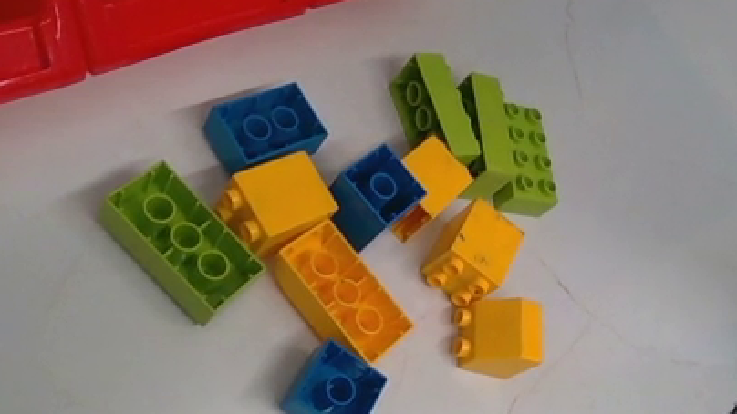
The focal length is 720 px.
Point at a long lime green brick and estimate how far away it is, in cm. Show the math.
Position in the image: (155, 217)
Endpoints: (125, 186), (233, 297)
Apparent size = √((233 - 125)² + (297 - 186)²) = 155 px
Physical size ≈ 6.3 cm
Distance = focal length · physical size / apparent size = 720 · 6.3 / 155 = 29.3 cm
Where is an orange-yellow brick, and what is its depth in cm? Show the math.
Position in the image: (345, 305)
Endpoints: (294, 240), (384, 353)
Apparent size = √((384 - 294)² + (353 - 240)²) = 144 px
Physical size ≈ 6.4 cm
Distance = focal length · physical size / apparent size = 720 · 6.4 / 144 = 32.0 cm
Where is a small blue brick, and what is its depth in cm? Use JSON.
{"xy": [332, 396], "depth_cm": 30.5}
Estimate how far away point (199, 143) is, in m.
0.339
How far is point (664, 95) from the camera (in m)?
0.543
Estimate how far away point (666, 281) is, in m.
0.461
